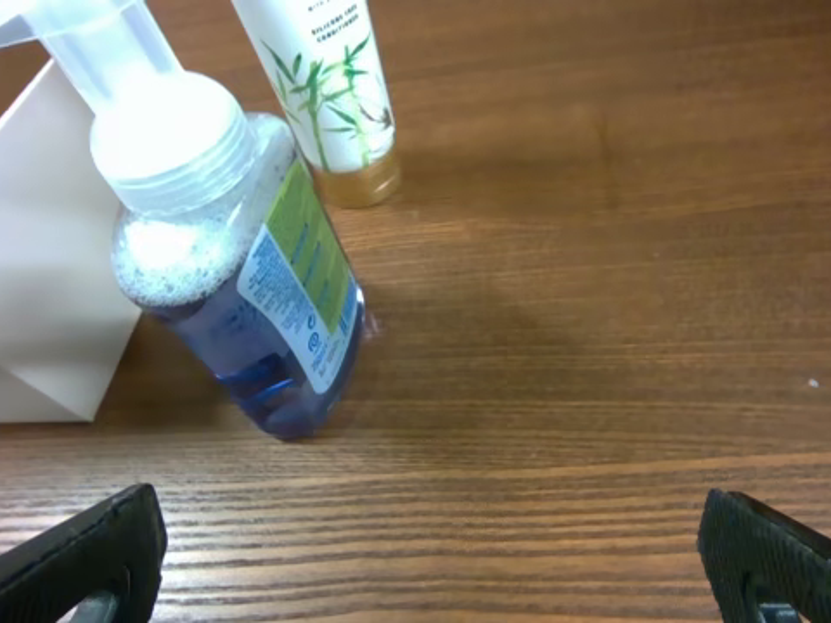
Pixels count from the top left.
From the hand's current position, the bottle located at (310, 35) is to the left.
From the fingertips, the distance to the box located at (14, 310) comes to 19 cm.
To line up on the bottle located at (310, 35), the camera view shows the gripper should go up.
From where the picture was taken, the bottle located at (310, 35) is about 23 cm away.
